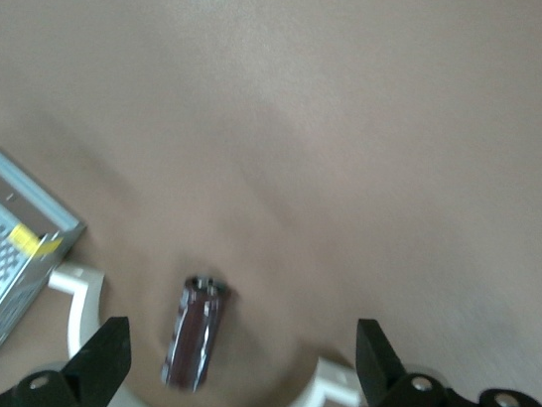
Whats the length of the brown cylinder
I need it in cm. Reply in plain English.

It comes to about 6.7 cm.

How wide must the gripper open to fit around the brown cylinder? I need it in cm. Reply in plain English.

2.6 cm, roughly.

